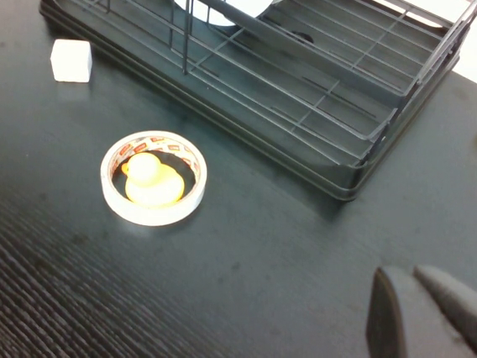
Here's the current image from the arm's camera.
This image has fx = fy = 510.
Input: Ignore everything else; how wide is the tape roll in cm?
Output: 9.2
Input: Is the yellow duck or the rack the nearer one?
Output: yellow duck
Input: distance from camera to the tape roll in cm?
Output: 48.7
